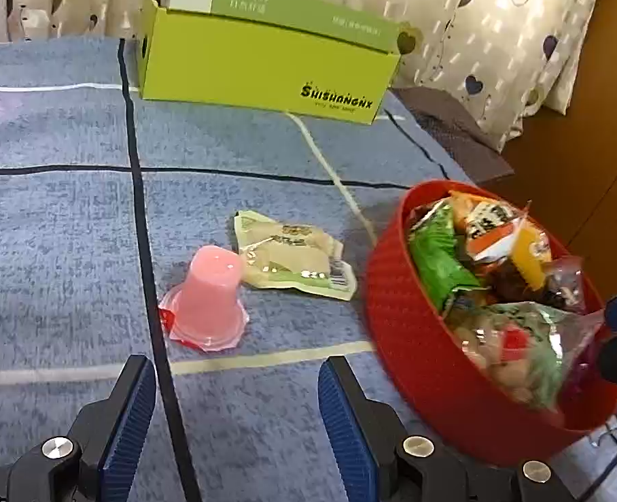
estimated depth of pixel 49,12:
0.472 m
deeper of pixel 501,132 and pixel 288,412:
pixel 501,132
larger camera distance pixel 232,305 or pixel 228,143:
pixel 228,143
